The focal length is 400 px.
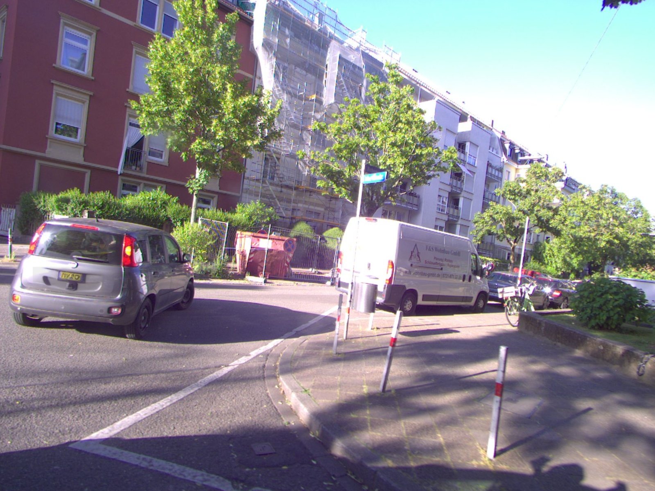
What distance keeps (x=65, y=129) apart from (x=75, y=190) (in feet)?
34.3

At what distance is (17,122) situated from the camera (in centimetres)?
1887

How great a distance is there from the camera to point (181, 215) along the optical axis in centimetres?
1931

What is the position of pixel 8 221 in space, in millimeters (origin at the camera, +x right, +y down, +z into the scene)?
(-14071, -1014, 18449)

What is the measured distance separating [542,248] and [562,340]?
1972 inches

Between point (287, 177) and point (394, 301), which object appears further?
point (287, 177)

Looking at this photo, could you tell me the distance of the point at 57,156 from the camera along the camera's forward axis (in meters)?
19.9

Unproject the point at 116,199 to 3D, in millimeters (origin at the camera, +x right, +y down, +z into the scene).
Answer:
(-11038, -2292, 21638)

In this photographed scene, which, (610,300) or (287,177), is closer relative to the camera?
(610,300)

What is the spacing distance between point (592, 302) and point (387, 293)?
4890 millimetres

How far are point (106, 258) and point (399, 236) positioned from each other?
6967mm

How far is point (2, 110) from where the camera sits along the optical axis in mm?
19018

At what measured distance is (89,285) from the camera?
5.00 m

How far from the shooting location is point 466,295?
41.7ft

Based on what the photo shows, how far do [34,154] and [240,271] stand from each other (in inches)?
438

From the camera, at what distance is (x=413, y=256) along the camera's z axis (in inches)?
422

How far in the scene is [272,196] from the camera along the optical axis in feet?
91.5

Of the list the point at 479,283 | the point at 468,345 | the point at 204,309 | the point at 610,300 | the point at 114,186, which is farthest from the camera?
the point at 114,186

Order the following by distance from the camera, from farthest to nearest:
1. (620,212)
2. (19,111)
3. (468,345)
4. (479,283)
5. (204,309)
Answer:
(620,212), (19,111), (479,283), (204,309), (468,345)

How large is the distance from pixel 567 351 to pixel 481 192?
3841cm

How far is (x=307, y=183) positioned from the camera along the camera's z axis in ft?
94.8

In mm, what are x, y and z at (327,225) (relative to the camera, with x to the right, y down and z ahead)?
(2, -1394, 29351)
